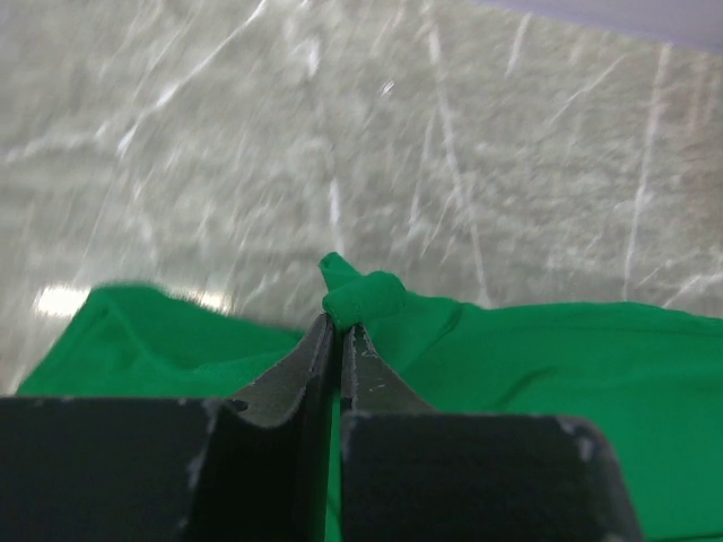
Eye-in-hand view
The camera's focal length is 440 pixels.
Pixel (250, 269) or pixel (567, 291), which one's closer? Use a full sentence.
Between pixel (567, 291) and pixel (250, 269), the one closer to the camera is pixel (250, 269).

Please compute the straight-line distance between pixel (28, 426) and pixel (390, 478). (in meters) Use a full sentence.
From pixel (28, 426) to pixel (390, 478) it is 0.027 metres.

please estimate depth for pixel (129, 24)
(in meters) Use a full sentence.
From the viewpoint of this photo, pixel (129, 24) is 0.296 metres away.

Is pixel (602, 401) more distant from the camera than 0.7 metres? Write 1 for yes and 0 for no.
0

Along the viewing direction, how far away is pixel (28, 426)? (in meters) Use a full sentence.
From the viewpoint of this photo, pixel (28, 426) is 0.033 metres away.

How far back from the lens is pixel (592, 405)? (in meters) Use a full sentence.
The estimated depth of pixel (592, 405) from the camera is 0.320 metres.

